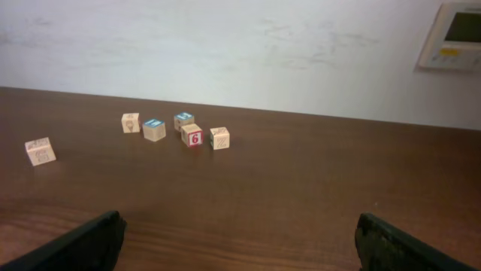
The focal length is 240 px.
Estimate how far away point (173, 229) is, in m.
0.30
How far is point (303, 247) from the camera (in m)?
0.28
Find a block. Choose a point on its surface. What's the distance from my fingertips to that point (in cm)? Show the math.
Where the fingertips would meet: pixel (237, 224), depth ≈ 9.5 cm
Block: pixel (39, 149), depth ≈ 37.7 cm
Ahead = object depth - fingertip depth = 37.7 - 9.5 = 28.2 cm
Right of the fingertips ≈ -31.1 cm
Down from the fingertips ≈ -1.2 cm
Total distance = √(ahead² + right² + down²) = √(28.2² + (-31.1)² + (-1.2)²) = 42.0 cm
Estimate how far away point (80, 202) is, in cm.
32.3
